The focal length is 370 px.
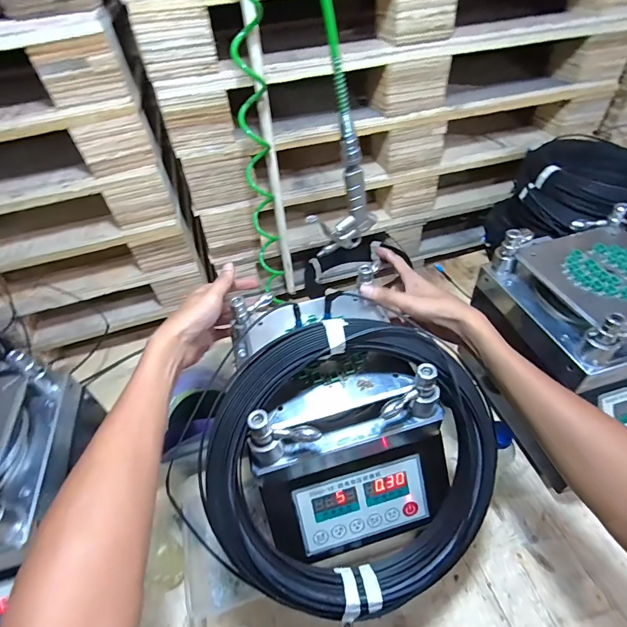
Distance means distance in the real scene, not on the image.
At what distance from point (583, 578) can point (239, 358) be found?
536 millimetres

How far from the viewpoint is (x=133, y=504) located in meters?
0.274

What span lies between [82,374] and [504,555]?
0.825m

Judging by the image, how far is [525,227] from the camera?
82.6cm

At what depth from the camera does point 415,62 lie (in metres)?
0.729

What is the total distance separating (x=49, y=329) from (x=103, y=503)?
91.9 cm

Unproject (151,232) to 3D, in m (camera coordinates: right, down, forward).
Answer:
(-0.360, -0.181, 0.825)

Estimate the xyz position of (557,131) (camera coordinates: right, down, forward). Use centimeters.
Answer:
(61.1, -45.7, 93.2)

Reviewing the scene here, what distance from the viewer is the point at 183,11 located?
0.591 metres

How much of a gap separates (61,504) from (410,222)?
907mm

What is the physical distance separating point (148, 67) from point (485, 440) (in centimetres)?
74.9

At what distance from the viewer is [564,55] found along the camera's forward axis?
0.839m

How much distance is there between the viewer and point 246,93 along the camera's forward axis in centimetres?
68.5

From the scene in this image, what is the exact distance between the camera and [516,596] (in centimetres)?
48.0

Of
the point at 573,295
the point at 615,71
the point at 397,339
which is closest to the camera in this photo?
the point at 397,339

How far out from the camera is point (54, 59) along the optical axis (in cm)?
59.1

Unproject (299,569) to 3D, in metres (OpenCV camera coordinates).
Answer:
(-0.015, 0.274, 0.398)

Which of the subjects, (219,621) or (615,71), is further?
(615,71)

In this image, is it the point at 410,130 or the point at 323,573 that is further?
the point at 410,130

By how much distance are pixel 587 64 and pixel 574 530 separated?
90.9 centimetres

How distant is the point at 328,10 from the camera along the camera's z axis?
0.364 meters

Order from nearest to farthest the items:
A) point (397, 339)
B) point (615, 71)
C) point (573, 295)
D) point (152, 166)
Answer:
point (397, 339)
point (573, 295)
point (152, 166)
point (615, 71)

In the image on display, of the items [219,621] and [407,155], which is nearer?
[219,621]
